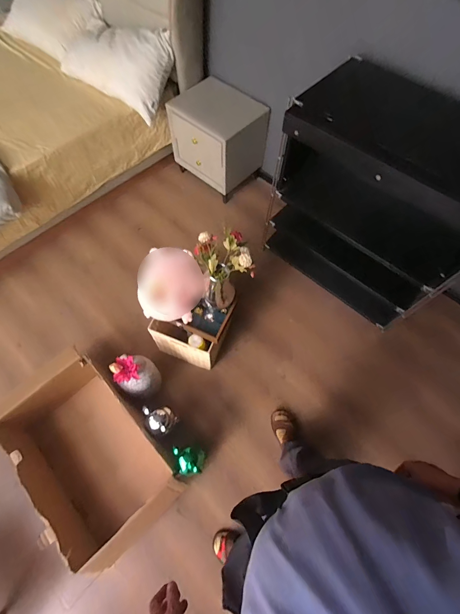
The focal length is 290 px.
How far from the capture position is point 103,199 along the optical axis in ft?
6.023

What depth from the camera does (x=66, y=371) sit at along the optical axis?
1.308 m

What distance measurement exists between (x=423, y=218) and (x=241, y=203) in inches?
44.60

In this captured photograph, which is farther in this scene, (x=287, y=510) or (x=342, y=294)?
(x=342, y=294)

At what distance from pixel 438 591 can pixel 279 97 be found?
1.916 metres

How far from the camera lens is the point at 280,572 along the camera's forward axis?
31.1 centimetres

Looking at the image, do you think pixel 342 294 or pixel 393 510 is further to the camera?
pixel 342 294

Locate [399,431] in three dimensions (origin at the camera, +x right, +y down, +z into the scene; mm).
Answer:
(781, 571, 1345)

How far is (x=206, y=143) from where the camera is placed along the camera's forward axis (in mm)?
1604

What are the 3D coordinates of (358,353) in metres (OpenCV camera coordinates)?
(0.631, 0.228, 1.440)

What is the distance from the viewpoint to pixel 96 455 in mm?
1334

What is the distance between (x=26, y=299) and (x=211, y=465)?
1304 mm

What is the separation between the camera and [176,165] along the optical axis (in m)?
1.954

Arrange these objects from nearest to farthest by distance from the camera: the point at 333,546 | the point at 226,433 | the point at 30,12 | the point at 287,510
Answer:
1. the point at 333,546
2. the point at 287,510
3. the point at 226,433
4. the point at 30,12

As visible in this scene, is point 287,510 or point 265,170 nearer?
point 287,510

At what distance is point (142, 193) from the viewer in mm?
1930

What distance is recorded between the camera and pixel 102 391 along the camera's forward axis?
1424mm

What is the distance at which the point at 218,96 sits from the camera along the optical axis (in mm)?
1717

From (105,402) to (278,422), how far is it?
2.731 ft

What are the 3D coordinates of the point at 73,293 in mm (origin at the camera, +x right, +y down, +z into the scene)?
(-871, -74, 1630)

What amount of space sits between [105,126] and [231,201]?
813 millimetres

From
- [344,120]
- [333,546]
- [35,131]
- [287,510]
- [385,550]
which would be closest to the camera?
[385,550]

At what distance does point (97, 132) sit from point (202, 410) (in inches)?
60.71
